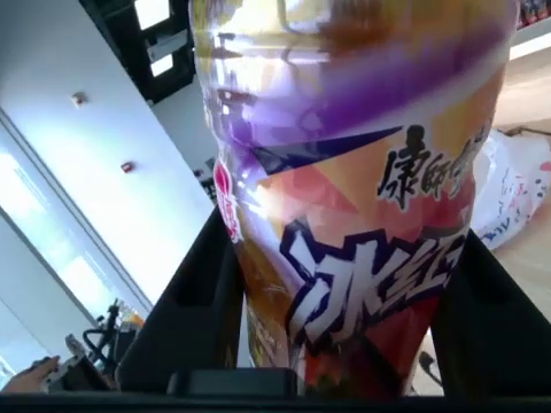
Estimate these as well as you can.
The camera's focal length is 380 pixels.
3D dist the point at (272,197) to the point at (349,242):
0.7 inches
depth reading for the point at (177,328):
2.9 inches
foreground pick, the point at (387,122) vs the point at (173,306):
The point at (387,122)
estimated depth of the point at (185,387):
2.5 inches
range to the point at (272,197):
2.7 inches
